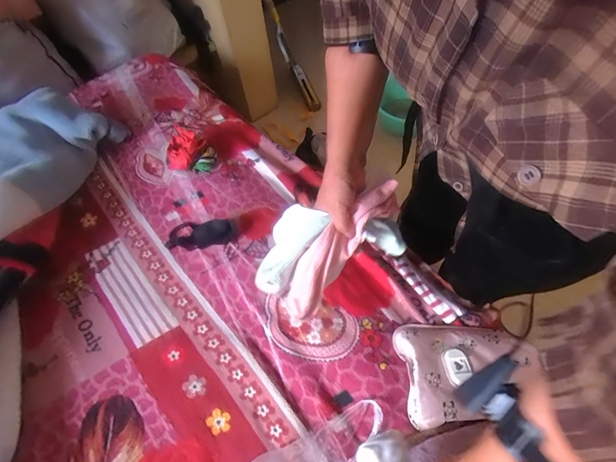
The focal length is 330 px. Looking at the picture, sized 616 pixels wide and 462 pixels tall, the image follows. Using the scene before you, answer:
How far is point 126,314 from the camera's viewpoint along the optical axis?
2.029 feet

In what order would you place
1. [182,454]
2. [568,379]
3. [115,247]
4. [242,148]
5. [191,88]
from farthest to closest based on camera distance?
1. [191,88]
2. [242,148]
3. [115,247]
4. [182,454]
5. [568,379]

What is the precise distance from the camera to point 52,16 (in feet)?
3.205

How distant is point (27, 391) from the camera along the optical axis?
554 mm

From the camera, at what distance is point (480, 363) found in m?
0.525

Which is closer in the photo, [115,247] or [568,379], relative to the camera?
[568,379]

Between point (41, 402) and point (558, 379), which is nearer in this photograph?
point (558, 379)

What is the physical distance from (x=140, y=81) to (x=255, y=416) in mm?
1027

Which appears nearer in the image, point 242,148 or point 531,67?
point 531,67

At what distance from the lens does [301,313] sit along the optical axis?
41.0 centimetres

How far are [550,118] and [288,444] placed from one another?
537mm

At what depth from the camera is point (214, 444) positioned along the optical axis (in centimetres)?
51.2

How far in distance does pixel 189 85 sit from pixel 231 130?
0.264 m

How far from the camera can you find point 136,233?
2.368ft

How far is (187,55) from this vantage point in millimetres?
1317

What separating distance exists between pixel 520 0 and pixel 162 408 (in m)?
0.656

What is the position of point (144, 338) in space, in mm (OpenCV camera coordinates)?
(-300, 198, 596)

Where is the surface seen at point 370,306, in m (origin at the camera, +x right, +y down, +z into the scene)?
(0.117, 0.142, 0.612)

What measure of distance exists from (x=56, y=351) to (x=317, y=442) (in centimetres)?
49.7

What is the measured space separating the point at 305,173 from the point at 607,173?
672 millimetres

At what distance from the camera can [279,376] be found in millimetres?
558

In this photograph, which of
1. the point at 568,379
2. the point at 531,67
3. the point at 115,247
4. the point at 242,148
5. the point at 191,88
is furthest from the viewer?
the point at 191,88

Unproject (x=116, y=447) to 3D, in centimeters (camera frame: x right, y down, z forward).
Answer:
(-30.1, 34.2, 51.3)
